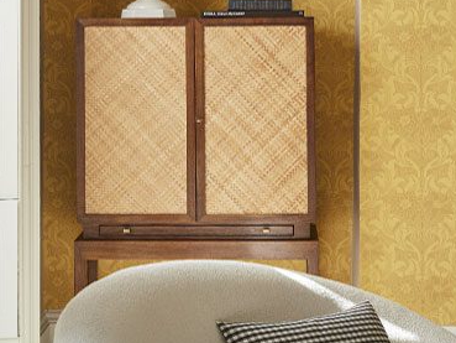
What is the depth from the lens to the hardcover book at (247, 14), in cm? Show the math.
Edge pixels: (201, 14), (305, 13)
Physical size parallel to the image plane ≈ 38.9 cm
Size in the image = √((305 - 201)² + (14 - 13)²) = 104 px
Focal length ≈ 1200 px
Depth = focal length · physical size / size in the image = 1200 · 38.9 / 104 = 448.8 cm
